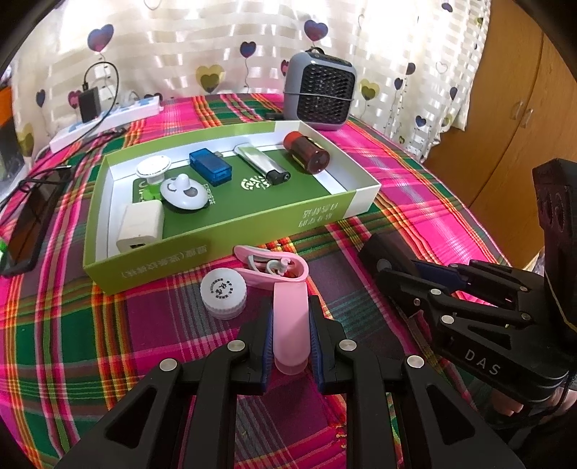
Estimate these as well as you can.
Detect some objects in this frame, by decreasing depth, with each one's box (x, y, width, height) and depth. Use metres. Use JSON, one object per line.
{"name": "white power strip", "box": [50, 96, 112, 57], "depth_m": 0.288}
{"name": "gray portable heater", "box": [283, 49, 74, 81], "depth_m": 0.273}
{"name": "brown bottle", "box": [283, 131, 47, 44], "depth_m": 0.216}
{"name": "silver tube", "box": [234, 144, 57, 41], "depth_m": 0.207}
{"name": "blue plastic box", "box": [189, 148, 43, 39], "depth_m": 0.190}
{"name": "green cardboard box", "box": [83, 121, 297, 173], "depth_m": 0.183}
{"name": "white mushroom-shaped object", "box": [160, 174, 49, 36], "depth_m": 0.155}
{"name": "white round bottle cap", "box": [136, 155, 35, 29], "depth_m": 0.151}
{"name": "white plastic charger", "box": [116, 200, 48, 53], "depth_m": 0.129}
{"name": "white round bottle cap", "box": [200, 268, 47, 52], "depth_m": 0.117}

